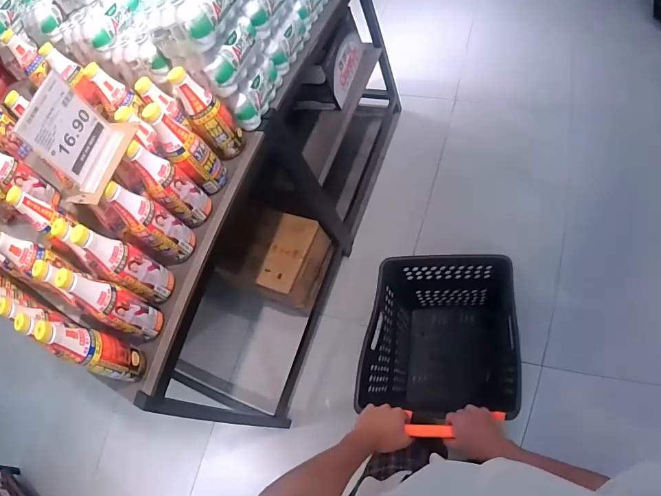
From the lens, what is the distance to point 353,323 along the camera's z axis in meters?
1.680

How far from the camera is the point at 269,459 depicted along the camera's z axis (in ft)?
4.988

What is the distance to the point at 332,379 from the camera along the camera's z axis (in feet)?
5.216

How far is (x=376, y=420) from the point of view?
0.671 m

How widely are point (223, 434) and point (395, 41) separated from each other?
234.7cm

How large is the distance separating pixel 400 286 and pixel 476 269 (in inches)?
9.16

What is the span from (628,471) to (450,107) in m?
1.840

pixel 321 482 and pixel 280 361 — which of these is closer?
pixel 321 482

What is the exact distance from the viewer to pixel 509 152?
5.786 feet

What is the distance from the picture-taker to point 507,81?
75.89 inches

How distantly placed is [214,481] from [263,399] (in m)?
0.466

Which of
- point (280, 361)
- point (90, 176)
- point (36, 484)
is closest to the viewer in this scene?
point (90, 176)

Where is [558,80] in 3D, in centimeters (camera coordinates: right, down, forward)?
(114.9, -83.5, 180.4)

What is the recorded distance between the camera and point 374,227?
1.869 meters

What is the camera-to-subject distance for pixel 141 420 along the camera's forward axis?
67.53 inches

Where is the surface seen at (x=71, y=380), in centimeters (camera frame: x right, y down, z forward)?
(-134.8, 69.9, 183.9)

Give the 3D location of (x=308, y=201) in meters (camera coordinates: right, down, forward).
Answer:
(-0.075, -0.159, 1.471)

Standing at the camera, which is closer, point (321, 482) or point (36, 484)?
point (321, 482)

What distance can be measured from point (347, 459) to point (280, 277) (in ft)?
3.095

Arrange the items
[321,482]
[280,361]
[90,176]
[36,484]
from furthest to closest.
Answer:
[36,484]
[280,361]
[90,176]
[321,482]

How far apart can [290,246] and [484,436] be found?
1.029m

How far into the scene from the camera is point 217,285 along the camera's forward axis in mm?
1797

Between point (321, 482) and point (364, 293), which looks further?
point (364, 293)
